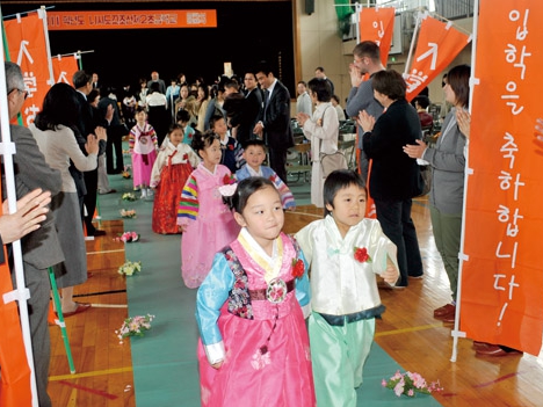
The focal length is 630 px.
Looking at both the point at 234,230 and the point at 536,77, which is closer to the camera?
the point at 536,77

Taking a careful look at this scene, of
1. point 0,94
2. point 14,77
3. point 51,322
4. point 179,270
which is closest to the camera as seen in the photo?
point 0,94

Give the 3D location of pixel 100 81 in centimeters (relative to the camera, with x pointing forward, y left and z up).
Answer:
(1840, 493, 351)

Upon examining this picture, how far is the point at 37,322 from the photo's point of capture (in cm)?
264

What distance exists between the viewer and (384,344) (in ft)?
12.2

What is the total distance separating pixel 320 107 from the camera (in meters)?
6.14

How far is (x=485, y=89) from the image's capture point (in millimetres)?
3172

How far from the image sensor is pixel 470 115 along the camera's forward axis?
3.25 meters

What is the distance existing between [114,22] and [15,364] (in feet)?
50.7

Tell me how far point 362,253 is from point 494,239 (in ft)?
3.17

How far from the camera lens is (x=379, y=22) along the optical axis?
604 cm

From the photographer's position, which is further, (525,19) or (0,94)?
(525,19)

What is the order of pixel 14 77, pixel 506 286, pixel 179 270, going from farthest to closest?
pixel 179 270
pixel 506 286
pixel 14 77

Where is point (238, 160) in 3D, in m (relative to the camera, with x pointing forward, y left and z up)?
(5.36, 0.28, 0.36)

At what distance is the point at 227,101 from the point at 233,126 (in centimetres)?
31

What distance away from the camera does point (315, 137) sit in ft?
20.5

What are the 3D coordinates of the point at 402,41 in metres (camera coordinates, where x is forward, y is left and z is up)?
(15.28, -3.17, 3.94)

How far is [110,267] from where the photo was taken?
5587mm

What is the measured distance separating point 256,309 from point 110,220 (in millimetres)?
5581

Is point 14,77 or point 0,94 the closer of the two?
point 0,94

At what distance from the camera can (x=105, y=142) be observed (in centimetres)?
591

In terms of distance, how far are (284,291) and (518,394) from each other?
1.49 m

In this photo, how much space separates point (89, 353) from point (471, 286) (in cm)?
224
